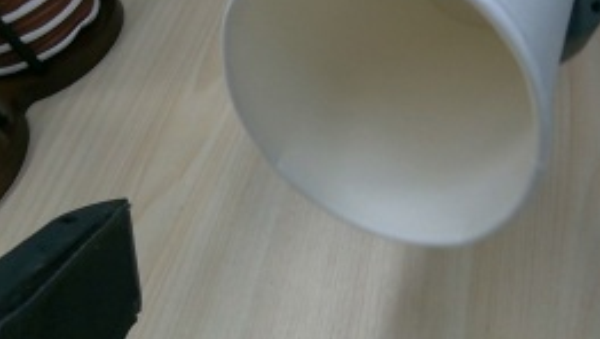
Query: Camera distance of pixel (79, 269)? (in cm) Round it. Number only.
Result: 7
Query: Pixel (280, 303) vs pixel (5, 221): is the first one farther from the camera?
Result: No
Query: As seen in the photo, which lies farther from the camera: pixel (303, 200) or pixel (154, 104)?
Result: pixel (154, 104)
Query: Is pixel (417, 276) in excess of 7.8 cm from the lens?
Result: Yes
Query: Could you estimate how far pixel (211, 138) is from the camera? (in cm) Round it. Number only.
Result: 25
